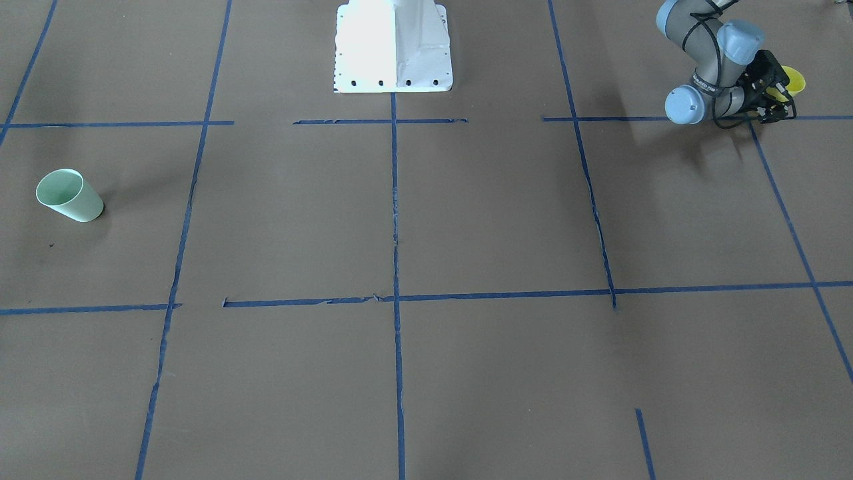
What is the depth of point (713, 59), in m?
0.846
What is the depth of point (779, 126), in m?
1.033
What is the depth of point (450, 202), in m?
0.919
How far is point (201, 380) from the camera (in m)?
0.761
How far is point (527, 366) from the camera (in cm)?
79.5
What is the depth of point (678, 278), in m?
0.878
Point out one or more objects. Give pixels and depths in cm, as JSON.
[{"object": "green plastic cup", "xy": [66, 191], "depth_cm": 84.8}]
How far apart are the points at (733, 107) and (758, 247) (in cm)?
28.6
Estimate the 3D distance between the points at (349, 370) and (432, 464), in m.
0.200
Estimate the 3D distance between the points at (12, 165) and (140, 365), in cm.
51.2
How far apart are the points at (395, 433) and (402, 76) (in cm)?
73.2
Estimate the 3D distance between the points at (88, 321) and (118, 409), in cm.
16.9
